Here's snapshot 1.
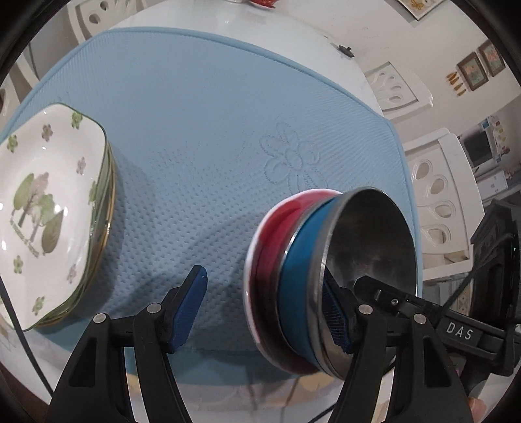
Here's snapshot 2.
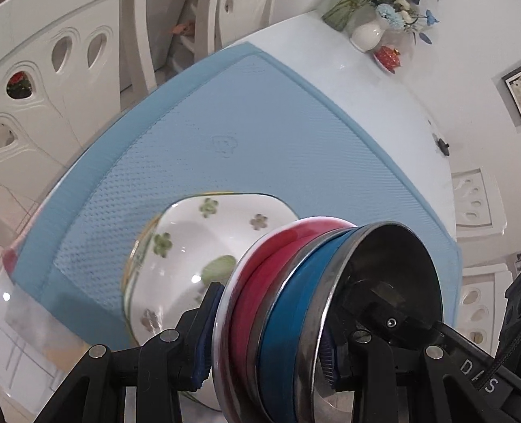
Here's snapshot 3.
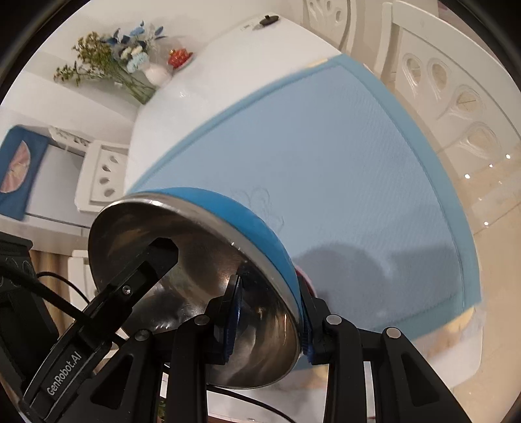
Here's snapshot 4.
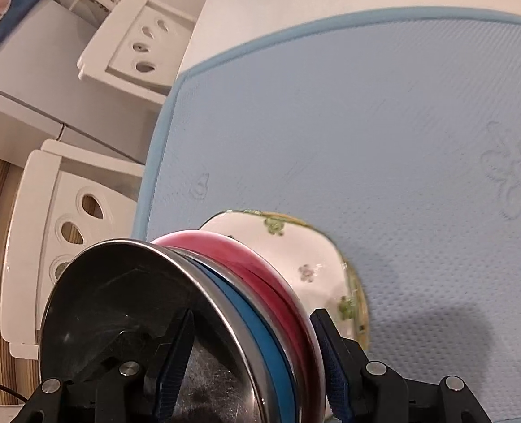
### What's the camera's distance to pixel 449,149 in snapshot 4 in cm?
Approximately 19.8 cm

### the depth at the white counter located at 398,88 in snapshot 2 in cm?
Approximately 74.4 cm

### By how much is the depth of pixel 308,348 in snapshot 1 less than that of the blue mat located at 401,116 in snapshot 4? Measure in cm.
15.6 cm

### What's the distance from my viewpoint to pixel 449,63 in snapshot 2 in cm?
Approximately 61.9 cm

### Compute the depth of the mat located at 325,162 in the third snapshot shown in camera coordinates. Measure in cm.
Approximately 26.0 cm

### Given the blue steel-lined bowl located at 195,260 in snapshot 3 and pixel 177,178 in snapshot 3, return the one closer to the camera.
The blue steel-lined bowl located at 195,260 in snapshot 3

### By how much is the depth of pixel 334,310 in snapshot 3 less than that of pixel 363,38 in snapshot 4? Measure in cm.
5.0 cm

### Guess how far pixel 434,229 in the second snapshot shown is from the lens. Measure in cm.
Approximately 46.7 cm

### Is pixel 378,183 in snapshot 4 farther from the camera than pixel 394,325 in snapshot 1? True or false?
True

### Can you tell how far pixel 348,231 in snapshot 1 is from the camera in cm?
Approximately 14.4 cm

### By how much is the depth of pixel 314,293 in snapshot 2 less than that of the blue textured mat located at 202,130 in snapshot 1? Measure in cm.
11.3 cm

